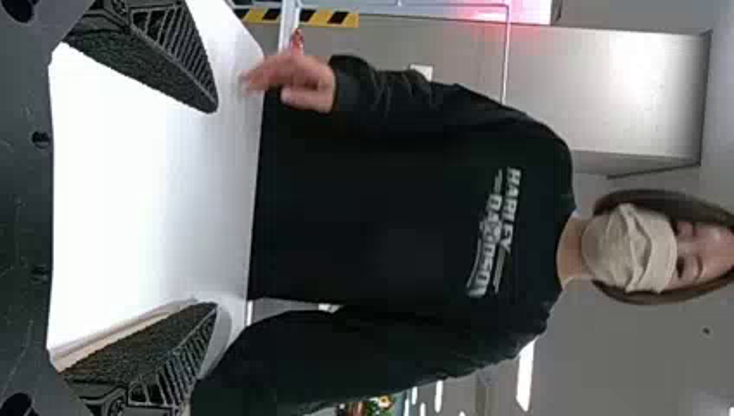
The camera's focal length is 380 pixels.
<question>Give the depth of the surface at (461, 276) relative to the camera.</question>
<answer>Around 24.5 in.</answer>
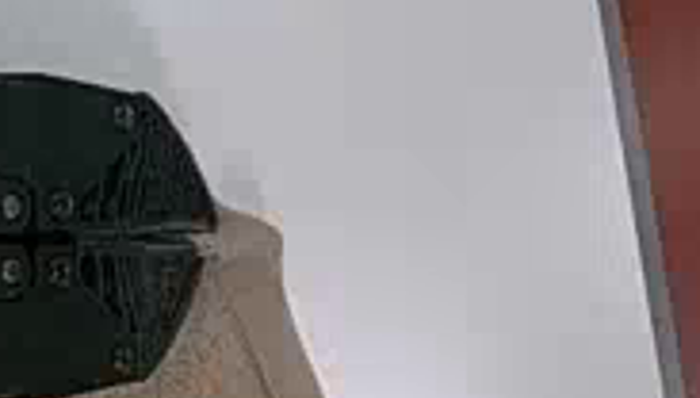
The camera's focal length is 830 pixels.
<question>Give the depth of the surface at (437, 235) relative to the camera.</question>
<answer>Around 11.2 in.</answer>
